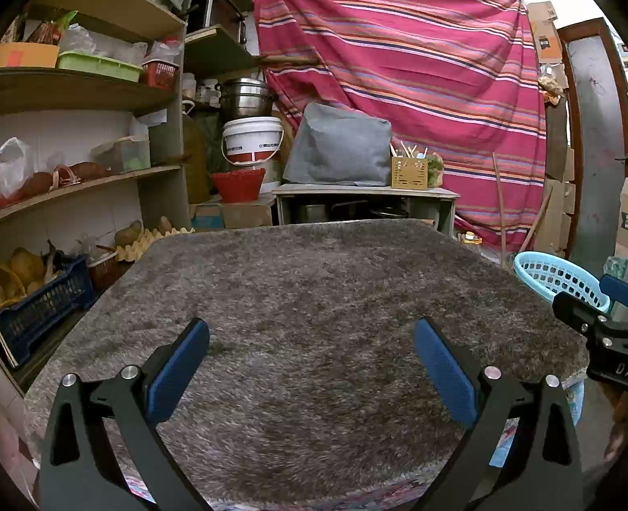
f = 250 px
Looking at the shaggy grey-brown rug at (302, 307) and the striped pink cloth at (411, 72), what sits nearer the lens is the shaggy grey-brown rug.
Between the surface at (250, 111) and the surface at (460, 199), the lens is nearest to the surface at (250, 111).
Measured point to point, the surface at (471, 338) and the surface at (460, 199) are 134.2 cm apart.
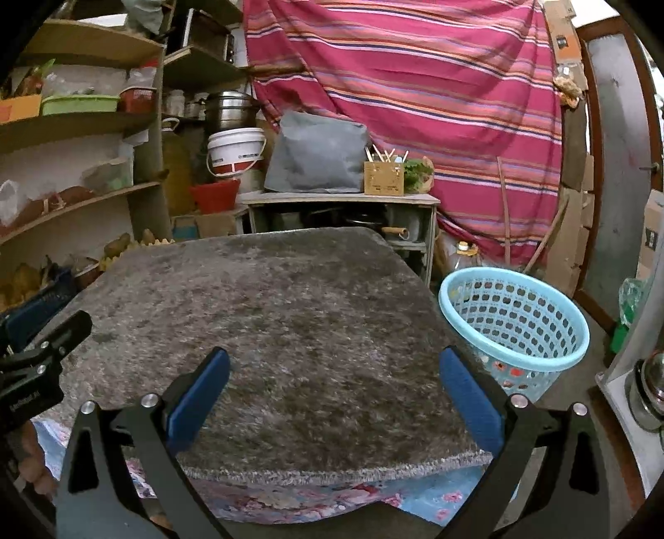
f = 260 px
Looking at the surface at (369, 417) and the light blue perforated plastic basket at (519, 319), what sits nearer the lens is the surface at (369, 417).
Between the surface at (461, 235) and the surface at (457, 127), the lens is nearest to the surface at (457, 127).
Measured point to point, the surface at (369, 417) and the light blue perforated plastic basket at (519, 319) are 38.4 cm apart.
